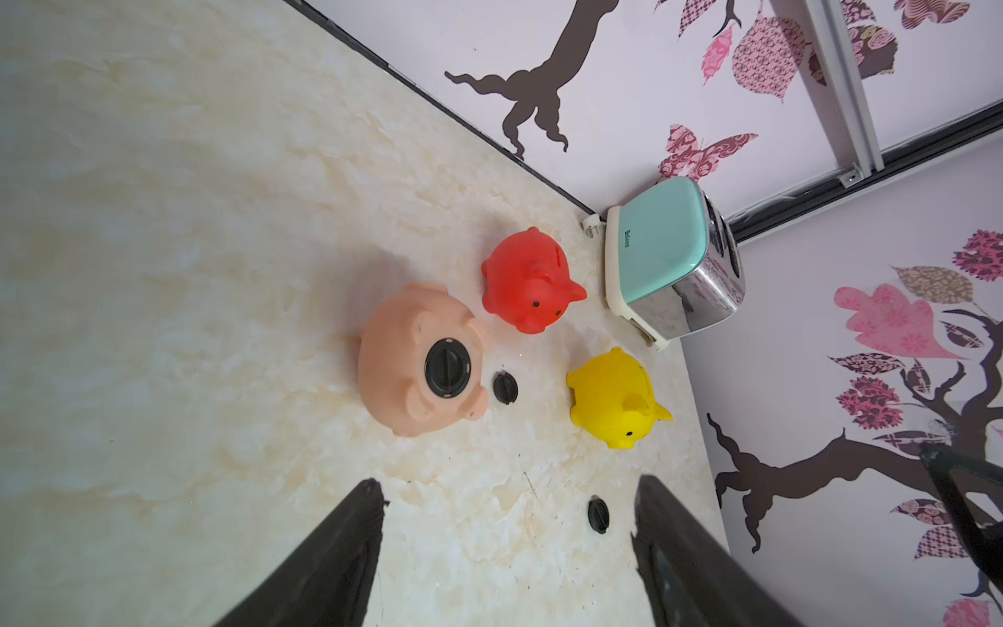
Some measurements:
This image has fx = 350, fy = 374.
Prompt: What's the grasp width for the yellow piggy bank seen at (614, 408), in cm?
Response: About 11 cm.

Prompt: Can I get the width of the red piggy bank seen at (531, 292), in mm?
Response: About 112 mm.

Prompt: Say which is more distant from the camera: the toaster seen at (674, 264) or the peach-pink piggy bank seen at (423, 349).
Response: The toaster.

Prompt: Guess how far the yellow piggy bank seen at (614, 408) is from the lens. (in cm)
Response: About 44 cm.

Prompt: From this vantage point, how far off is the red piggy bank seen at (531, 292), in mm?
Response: About 393 mm.

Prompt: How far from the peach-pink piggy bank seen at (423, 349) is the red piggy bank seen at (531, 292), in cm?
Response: About 16 cm.

